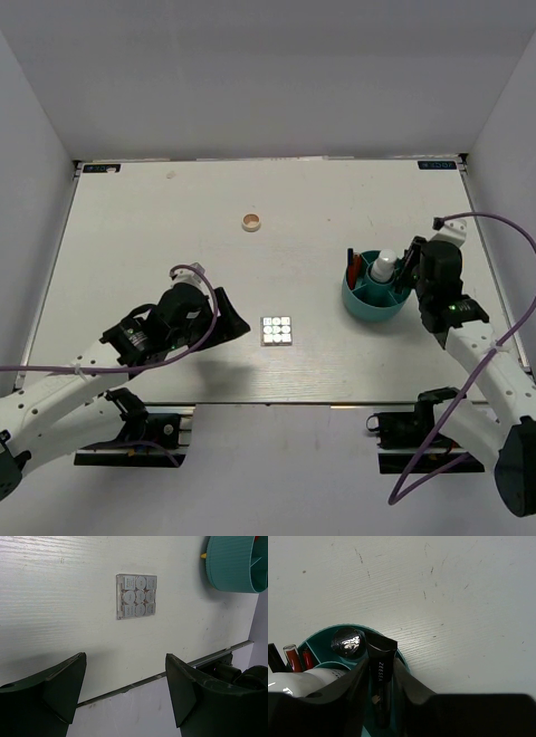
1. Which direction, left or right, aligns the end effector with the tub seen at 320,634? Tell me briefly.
Easy: left.
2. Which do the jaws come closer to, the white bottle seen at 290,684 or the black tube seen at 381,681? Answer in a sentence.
The black tube — that one's closer.
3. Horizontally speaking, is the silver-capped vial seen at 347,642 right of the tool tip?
no
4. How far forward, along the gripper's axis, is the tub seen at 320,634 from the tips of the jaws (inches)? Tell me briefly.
2.2 in or so.
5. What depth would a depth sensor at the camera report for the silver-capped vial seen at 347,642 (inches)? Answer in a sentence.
That's 6.6 in.
